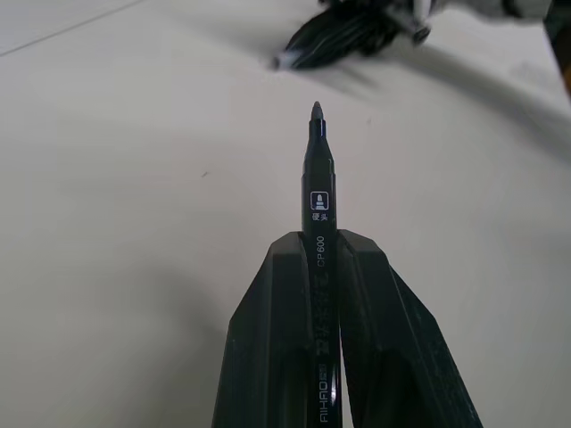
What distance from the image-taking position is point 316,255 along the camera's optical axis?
8.7 centimetres

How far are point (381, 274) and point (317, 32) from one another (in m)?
0.232

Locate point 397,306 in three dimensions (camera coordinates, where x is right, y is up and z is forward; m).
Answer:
(0.021, -0.017, 0.065)

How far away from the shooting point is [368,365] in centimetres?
6.2

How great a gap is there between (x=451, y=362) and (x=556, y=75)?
47.8 centimetres

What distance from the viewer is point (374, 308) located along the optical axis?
64 millimetres

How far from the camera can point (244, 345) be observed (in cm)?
6.1

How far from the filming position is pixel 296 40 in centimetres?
25.6

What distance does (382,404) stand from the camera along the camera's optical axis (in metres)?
0.063

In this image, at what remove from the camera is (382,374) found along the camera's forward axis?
0.061 m

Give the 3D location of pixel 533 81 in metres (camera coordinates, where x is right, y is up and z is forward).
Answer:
(0.266, 0.144, 0.371)

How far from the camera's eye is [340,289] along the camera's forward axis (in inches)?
3.19

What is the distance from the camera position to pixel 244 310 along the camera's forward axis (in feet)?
0.221

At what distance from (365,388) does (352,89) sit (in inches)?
9.40

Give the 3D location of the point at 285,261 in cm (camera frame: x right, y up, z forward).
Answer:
(0.0, -1.0, 7.4)

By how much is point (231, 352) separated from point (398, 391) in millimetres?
30
